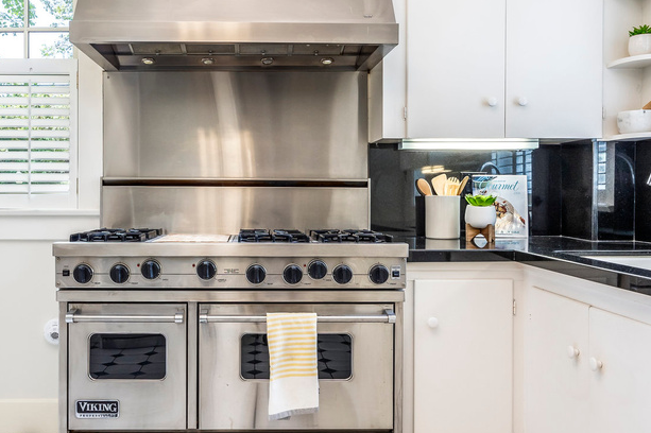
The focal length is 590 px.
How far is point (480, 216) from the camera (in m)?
2.459
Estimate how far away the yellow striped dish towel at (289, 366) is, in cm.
205.7
